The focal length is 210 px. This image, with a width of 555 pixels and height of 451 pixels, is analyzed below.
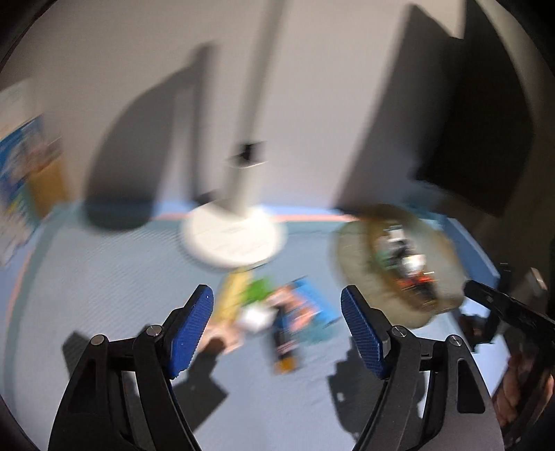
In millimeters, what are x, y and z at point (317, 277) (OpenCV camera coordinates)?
(65, 70, 316)

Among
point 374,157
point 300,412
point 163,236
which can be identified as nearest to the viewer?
point 300,412

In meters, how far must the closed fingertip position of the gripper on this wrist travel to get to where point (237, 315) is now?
0.13

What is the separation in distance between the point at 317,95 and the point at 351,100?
0.07 m

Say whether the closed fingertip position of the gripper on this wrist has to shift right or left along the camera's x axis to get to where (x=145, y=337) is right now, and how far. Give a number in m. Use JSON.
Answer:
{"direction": "left", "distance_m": 0.051}

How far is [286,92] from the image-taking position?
0.987 feet

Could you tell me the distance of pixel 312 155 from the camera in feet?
1.29

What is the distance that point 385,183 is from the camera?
18.96 inches

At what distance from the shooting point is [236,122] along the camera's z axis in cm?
32.2

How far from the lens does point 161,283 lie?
242 mm

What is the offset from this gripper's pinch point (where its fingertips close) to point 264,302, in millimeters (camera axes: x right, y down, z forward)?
(-13, 49, 112)

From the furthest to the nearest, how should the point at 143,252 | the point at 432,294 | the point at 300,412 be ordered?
the point at 432,294
the point at 143,252
the point at 300,412

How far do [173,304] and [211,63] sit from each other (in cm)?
34.9

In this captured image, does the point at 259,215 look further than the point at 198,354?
Yes

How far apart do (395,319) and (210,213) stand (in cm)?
35.4

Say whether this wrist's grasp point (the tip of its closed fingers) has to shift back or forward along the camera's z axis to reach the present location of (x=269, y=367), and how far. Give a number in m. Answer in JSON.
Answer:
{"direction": "forward", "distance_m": 0.067}

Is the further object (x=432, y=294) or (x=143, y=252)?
(x=432, y=294)

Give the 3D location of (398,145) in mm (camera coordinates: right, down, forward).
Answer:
(288, -203, 411)

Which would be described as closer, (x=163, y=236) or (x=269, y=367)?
(x=269, y=367)

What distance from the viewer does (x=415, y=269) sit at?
0.37 metres

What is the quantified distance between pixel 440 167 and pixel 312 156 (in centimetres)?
28.5

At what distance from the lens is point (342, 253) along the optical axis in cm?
37.0

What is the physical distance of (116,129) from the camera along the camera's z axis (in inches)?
10.38

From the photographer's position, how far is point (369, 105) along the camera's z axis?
1.108ft

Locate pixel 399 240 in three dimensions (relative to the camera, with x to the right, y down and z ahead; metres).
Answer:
(0.266, 0.018, 0.401)

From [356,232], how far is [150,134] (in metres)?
0.44

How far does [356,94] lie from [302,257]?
31.9 cm
